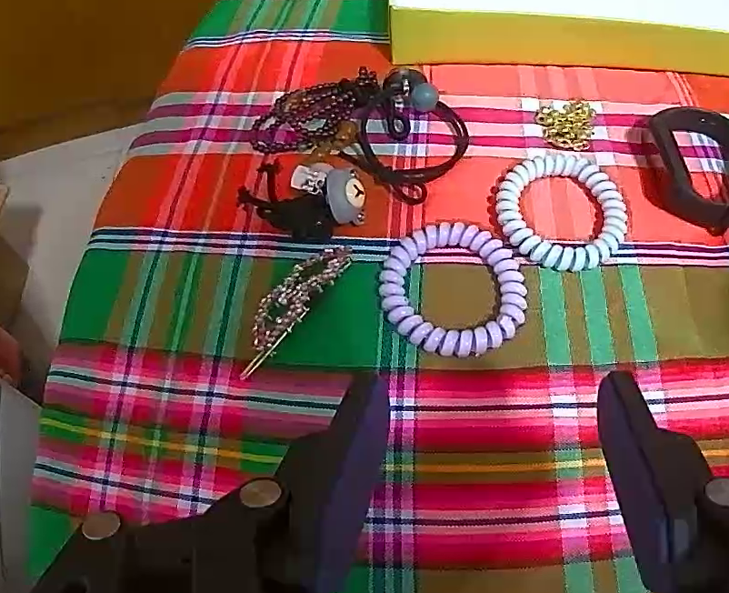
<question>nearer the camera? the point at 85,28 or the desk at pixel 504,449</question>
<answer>The desk at pixel 504,449</answer>
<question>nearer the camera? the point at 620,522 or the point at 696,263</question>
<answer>The point at 620,522</answer>
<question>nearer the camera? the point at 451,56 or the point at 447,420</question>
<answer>The point at 447,420</answer>
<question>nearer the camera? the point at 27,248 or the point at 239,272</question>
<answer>The point at 239,272</answer>
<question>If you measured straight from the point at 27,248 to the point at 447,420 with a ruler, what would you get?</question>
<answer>97.4 cm</answer>
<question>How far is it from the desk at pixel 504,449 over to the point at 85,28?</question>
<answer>94.7 cm</answer>
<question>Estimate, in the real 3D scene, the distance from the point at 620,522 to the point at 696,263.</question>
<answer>10.8 cm</answer>
